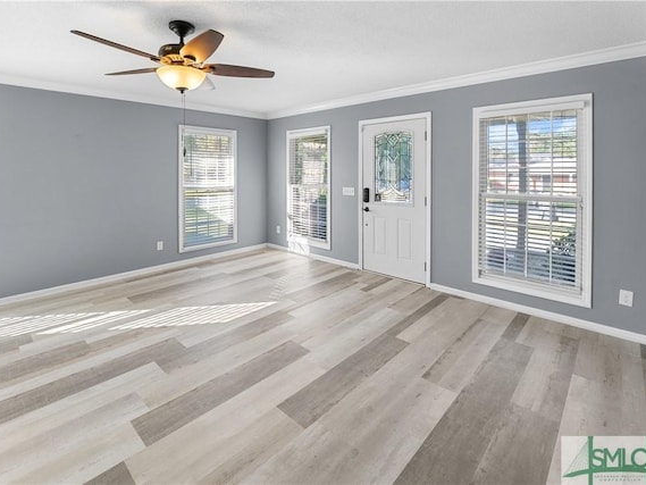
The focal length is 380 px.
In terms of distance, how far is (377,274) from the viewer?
5.14 metres

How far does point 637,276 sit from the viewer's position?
10.4 feet

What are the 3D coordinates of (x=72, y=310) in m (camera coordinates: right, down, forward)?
(-2.57, 0.70, 3.81)

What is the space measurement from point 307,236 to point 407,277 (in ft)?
6.53

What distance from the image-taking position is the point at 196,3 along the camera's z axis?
7.61 ft

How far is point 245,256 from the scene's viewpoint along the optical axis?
6.26 metres

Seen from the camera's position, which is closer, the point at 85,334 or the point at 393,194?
the point at 85,334

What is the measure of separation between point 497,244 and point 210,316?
3.01m

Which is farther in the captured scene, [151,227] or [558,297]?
[151,227]

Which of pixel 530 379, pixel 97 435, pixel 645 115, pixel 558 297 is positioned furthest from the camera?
pixel 558 297

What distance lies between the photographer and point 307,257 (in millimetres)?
6156

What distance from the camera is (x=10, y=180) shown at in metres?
3.97

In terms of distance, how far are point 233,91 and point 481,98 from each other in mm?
2910

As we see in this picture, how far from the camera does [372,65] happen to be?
12.0 ft

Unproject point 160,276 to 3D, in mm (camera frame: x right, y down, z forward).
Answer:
(-2204, 462, 5084)

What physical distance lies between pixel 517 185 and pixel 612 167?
75 cm

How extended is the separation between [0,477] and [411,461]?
1.89 meters

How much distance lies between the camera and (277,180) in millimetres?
6550

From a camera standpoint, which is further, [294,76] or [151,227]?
[151,227]

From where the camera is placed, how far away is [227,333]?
3.26 metres

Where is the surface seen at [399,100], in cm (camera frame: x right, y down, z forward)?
(93, -174, 466)

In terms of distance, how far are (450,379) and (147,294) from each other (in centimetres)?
339

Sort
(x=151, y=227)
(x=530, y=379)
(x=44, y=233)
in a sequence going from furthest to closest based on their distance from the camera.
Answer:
(x=151, y=227) → (x=44, y=233) → (x=530, y=379)
